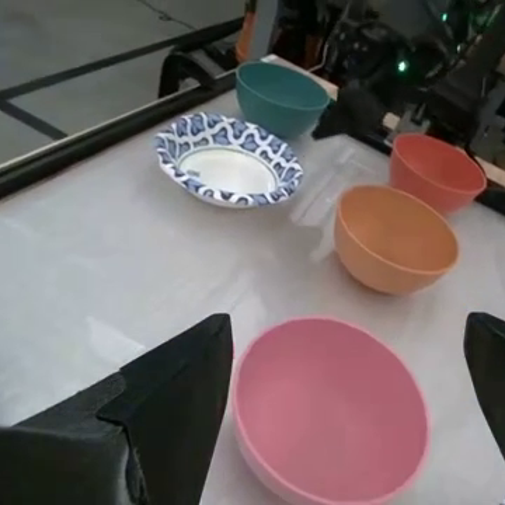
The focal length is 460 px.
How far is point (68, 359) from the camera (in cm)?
37.1
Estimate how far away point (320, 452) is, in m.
0.346
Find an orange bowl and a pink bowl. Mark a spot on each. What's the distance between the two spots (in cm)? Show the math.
Orange bowl: at (394, 237), depth ≈ 58.1 cm
Pink bowl: at (328, 401), depth ≈ 36.9 cm
Difference in the image plane ≈ 17.0 cm
Depth difference = 58.1 - 36.9 = 21.2 cm
Total distance = √(difference in the image plane² + depth difference²) = √(17.0² + 21.2²) = 27.2 cm
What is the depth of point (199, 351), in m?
0.085
